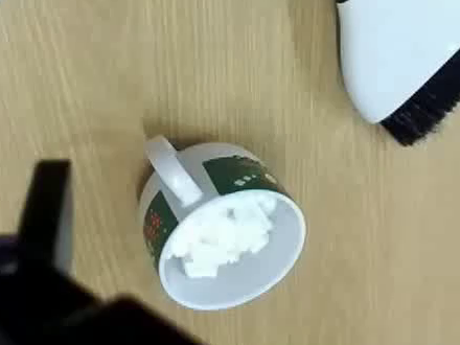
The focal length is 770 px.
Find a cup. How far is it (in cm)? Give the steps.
Pixel: (212, 177)
Edge pixels: (138, 219), (304, 235)
Size in the image = sqrt((304 - 138)^2 + (235 - 219)^2) = 167 px
Real size ≈ 13.4 cm
Distance from the camera = focal length * real size / size in the image = 770 * 13.4 / 167 = 61.8 cm
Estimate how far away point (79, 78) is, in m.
0.571
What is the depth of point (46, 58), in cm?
55.5
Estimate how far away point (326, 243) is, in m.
0.757
